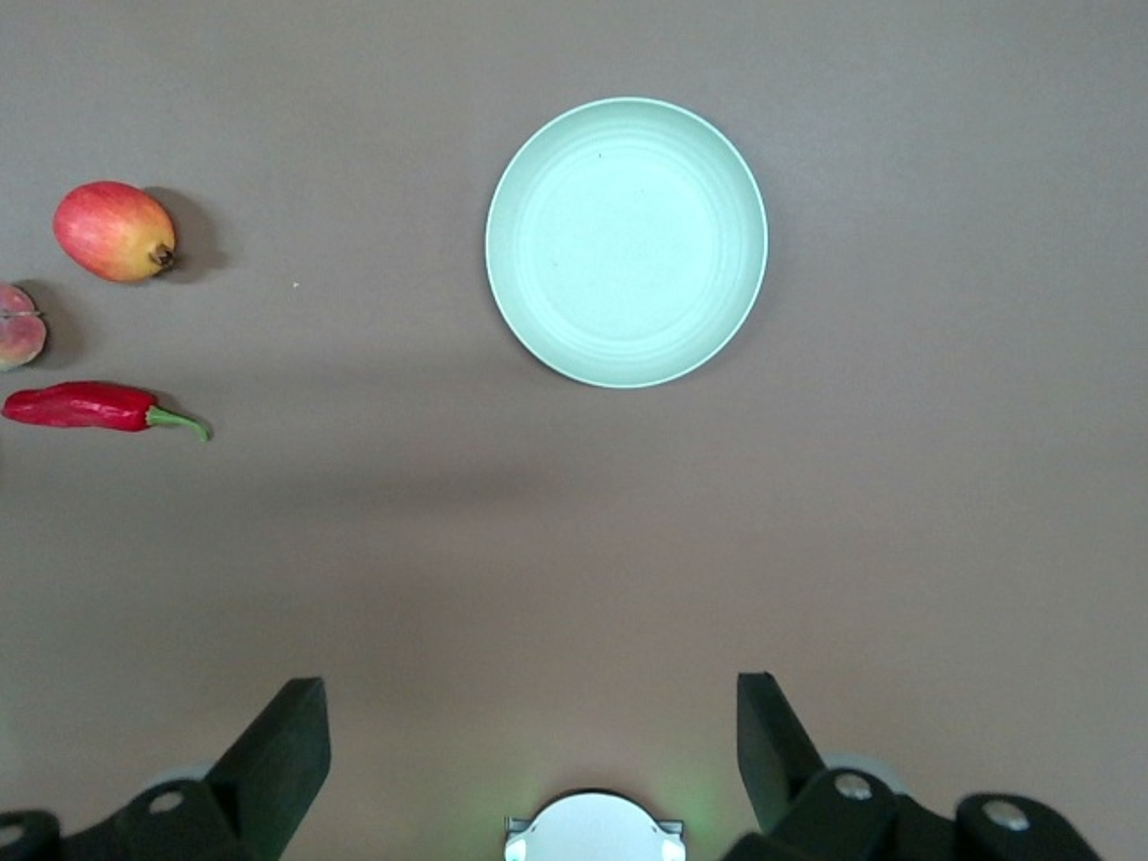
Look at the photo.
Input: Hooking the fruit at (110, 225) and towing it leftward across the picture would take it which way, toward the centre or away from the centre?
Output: away from the centre
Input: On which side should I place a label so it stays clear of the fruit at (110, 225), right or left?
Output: right
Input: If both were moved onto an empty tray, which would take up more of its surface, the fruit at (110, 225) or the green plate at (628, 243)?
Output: the green plate
